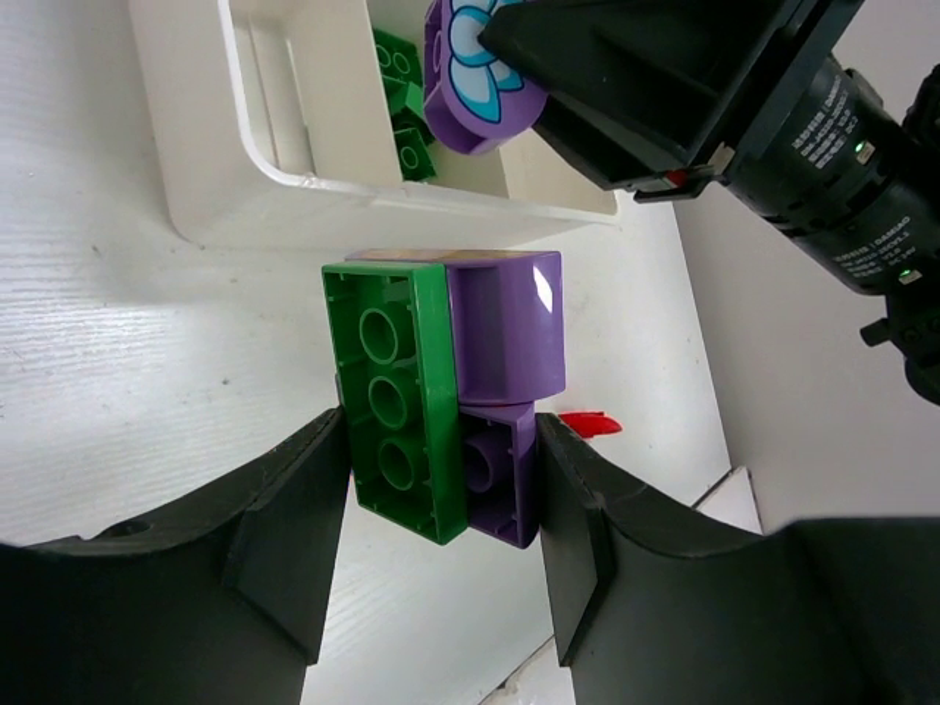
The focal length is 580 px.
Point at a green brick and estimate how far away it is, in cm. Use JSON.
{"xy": [389, 309], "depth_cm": 12.3}
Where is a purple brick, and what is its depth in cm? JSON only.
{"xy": [497, 434], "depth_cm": 13.0}
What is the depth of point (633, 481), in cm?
9.7
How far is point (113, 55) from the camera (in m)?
0.24
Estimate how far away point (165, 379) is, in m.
0.24
